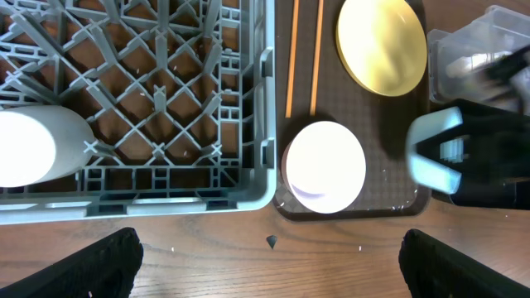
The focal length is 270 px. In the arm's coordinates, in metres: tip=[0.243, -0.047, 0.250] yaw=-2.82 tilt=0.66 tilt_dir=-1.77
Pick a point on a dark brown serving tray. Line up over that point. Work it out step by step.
Dark brown serving tray: pixel (378, 117)
Spot straight below the gripper: (201, 203)
Offset right in the picture ~ 0.294 m
Offset up in the picture ~ 0.126 m
Picture right, in the arm's axes = (cos(yaw), sin(yaw)) = (cos(-2.82), sin(-2.82)) = (-0.949, -0.316)
Picture up, in the arm's axes = (-sin(yaw), cos(yaw)) = (0.316, -0.949)
Move = offset right * picture right + offset up * picture up = 0.294 * (-0.949, -0.316) + 0.126 * (0.316, -0.949) = (-0.239, -0.212) m
Goal = tip + move = (0.243, -0.047) + (-0.239, -0.212) = (0.004, -0.259) m
Distance to move = sqrt((-0.239)**2 + (-0.212)**2) = 0.319 m
Lined up before the move (within 0.02 m)? 0.319 >= 0.02, so no
